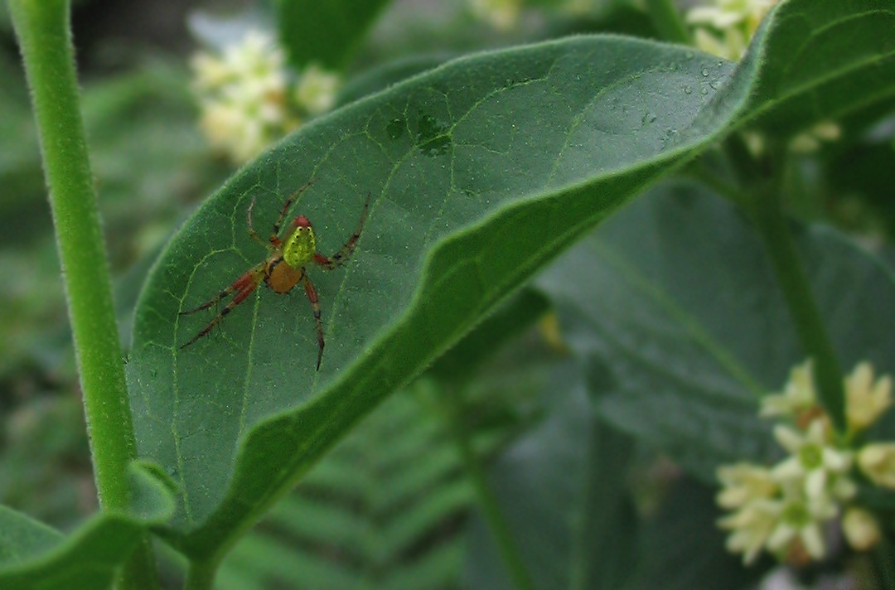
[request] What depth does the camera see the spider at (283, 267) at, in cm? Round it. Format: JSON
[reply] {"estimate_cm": 10}
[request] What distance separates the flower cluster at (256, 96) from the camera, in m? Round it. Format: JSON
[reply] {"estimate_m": 0.16}
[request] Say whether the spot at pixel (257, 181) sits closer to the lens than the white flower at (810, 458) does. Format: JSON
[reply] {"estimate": true}
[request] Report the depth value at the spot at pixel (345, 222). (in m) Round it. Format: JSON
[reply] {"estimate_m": 0.09}
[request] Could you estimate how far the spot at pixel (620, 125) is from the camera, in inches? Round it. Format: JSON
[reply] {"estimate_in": 3}
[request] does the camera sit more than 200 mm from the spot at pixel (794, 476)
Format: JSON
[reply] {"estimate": false}
